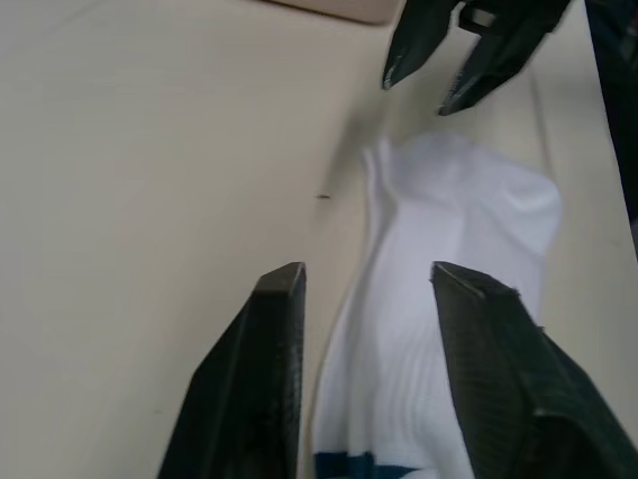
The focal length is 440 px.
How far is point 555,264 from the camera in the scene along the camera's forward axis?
0.215 meters

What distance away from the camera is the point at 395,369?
16.8cm

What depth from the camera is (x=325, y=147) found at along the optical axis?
0.257 meters

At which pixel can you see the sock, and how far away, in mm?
[443, 245], 212 mm

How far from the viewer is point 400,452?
148 millimetres

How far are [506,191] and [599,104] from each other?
6.36 inches

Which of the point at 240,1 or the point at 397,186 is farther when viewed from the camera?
the point at 240,1

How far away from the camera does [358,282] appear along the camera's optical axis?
0.643ft

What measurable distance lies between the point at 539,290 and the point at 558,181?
0.301 ft

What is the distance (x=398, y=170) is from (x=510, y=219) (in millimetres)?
65

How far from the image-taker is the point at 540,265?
0.212 m

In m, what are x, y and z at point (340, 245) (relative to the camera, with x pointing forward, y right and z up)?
(0.210, 0.010, -0.003)

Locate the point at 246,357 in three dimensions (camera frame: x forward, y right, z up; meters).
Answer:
(0.067, -0.011, -0.018)

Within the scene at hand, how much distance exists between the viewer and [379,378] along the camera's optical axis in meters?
0.165

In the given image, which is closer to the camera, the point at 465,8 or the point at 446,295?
the point at 446,295

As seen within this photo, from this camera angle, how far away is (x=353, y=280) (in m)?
0.197

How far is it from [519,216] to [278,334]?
200mm
